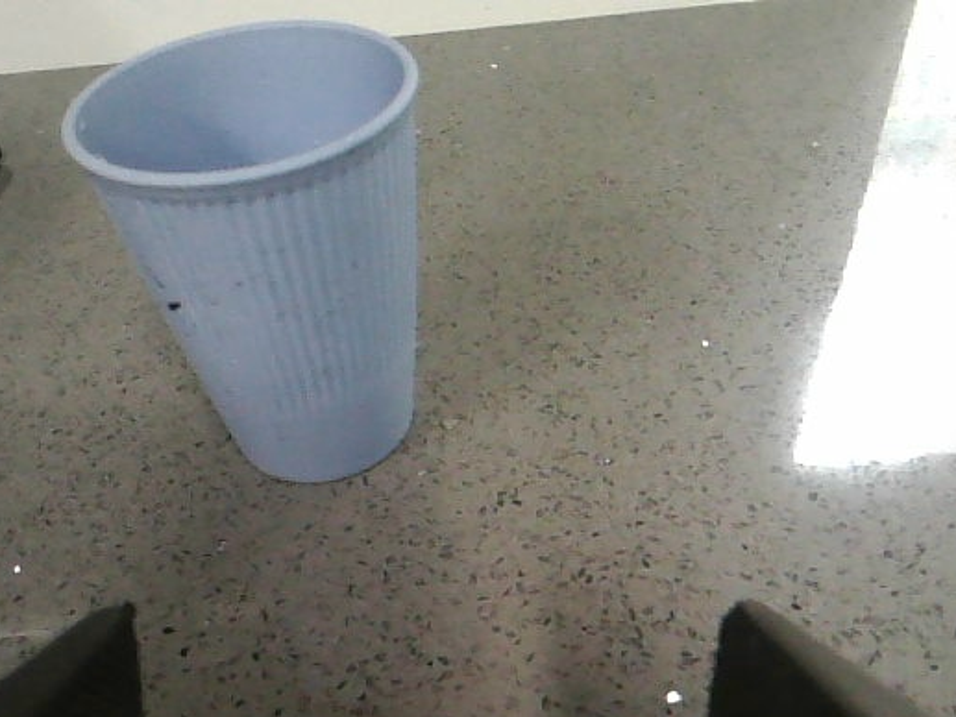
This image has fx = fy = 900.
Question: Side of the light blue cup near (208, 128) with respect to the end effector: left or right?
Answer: Left

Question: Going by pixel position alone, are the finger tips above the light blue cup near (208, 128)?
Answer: No

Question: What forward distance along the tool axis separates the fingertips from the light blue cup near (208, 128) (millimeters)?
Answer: 166 mm

